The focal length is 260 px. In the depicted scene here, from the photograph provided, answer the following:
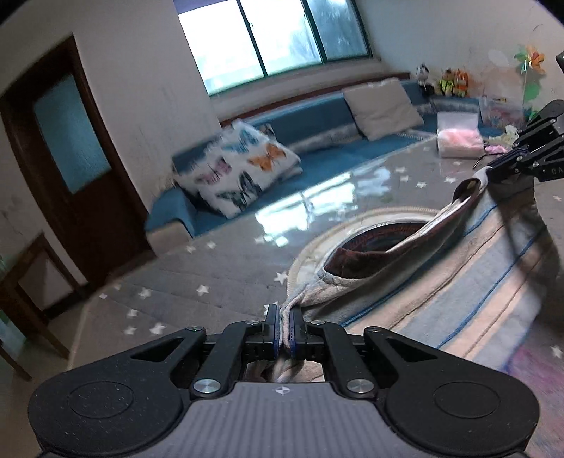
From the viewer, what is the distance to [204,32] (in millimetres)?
1815

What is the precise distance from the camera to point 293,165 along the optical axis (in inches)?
60.86

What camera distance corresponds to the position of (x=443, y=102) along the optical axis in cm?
172.8

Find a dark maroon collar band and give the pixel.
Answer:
(370,260)

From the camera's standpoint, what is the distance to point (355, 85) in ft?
7.03

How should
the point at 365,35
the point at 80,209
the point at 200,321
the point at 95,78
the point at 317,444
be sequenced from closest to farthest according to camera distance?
1. the point at 317,444
2. the point at 200,321
3. the point at 95,78
4. the point at 80,209
5. the point at 365,35

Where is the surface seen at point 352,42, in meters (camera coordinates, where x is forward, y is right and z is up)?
(2.264, 0.790, 2.380)

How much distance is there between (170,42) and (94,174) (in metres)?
1.29

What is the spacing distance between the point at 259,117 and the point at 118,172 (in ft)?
3.71

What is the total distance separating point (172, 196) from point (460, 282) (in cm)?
140.7

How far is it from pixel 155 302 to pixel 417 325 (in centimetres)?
41.0

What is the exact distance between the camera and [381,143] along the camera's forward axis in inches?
67.14

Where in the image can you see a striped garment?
[469,267]

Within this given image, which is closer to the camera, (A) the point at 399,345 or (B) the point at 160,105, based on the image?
(A) the point at 399,345

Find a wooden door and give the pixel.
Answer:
(67, 140)

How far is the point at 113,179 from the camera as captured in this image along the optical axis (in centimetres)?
172.9

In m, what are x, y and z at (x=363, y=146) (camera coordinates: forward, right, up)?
(1.722, 0.565, 0.724)

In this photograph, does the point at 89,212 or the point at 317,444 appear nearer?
the point at 317,444

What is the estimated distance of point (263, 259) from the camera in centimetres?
42.6

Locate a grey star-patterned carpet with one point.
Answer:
[169,285]

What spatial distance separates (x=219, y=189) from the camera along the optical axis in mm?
1395
